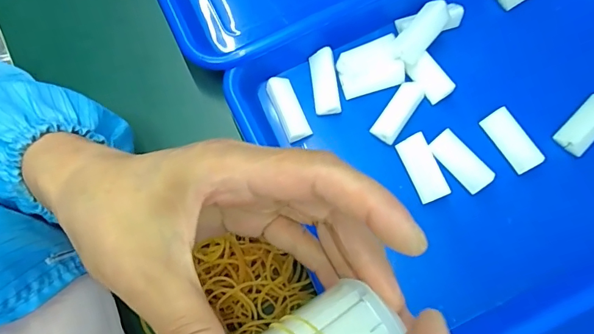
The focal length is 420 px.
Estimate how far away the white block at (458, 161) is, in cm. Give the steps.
Edge pixels: (436, 137), (486, 186)
True size ≈ 4.8 cm
Size in the image = √((486 − 436)² + (186 − 137)²) = 70 px
Distance = focal length × true size / size in the image = 420 × 4.8 / 70 = 28.8 cm
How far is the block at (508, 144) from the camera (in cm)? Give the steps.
Edge pixels: (491, 113), (533, 168)
True size ≈ 4.8 cm
Size in the image = √((533 − 491)² + (168 − 113)²) = 69 px
Distance = focal length × true size / size in the image = 420 × 4.8 / 69 = 29.2 cm
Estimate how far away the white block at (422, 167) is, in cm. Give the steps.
Edge pixels: (407, 137), (437, 199)
True size ≈ 4.7 cm
Size in the image = √((437 − 407)² + (199 − 137)²) = 69 px
Distance = focal length × true size / size in the image = 420 × 4.7 / 69 = 28.6 cm
